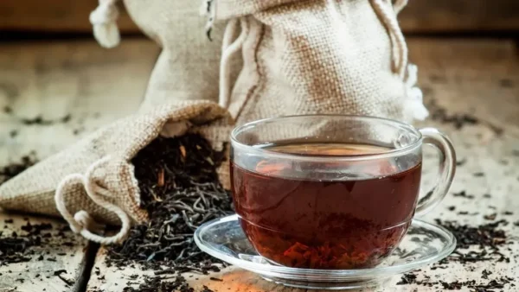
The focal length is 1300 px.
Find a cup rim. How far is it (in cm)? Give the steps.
Pixel: (333, 157)
Opposite edges: (231, 138), (421, 140)
Size in the image = √((421 − 231)² + (140 − 138)²) = 190 px
Real size ≈ 9.3 cm
Distance from the camera = focal length × real size / size in the image = 1300 × 9.3 / 190 = 63.6 cm
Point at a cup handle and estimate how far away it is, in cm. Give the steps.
Pixel: (444, 169)
Opposite edges: (432, 209), (442, 134)
Size in the image = √((442 − 432)² + (209 − 134)²) = 76 px
Real size ≈ 4.0 cm
Distance from the camera = focal length × real size / size in the image = 1300 × 4.0 / 76 = 68.4 cm
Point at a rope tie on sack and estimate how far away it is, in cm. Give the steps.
Pixel: (227, 57)
Opposite edges: (221, 105), (237, 19)
Size in the image = √((237 − 221)² + (105 − 19)²) = 87 px
Real size ≈ 5.3 cm
Distance from the camera = focal length × real size / size in the image = 1300 × 5.3 / 87 = 79.2 cm
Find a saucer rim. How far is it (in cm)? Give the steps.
Pixel: (326, 274)
Opposite edges: (196, 243), (445, 256)
Size in the image = √((445 − 196)² + (256 − 243)²) = 249 px
Real size ≈ 12.2 cm
Distance from the camera = focal length × real size / size in the image = 1300 × 12.2 / 249 = 63.7 cm
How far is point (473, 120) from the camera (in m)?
1.05
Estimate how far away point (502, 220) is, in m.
0.77
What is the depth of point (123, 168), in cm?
72.6
